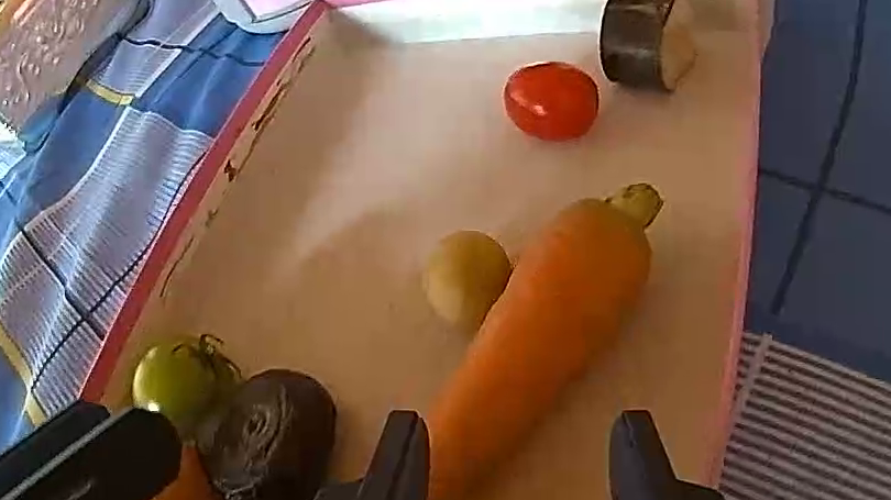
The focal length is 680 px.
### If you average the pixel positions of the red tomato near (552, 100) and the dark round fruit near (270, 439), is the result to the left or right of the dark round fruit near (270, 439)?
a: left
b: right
b

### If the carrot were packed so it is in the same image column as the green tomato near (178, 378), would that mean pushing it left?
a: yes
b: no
a

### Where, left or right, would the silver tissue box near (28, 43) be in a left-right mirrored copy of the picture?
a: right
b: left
a

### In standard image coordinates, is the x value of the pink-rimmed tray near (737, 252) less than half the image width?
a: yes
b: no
b

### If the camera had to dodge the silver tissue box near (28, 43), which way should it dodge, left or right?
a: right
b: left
a

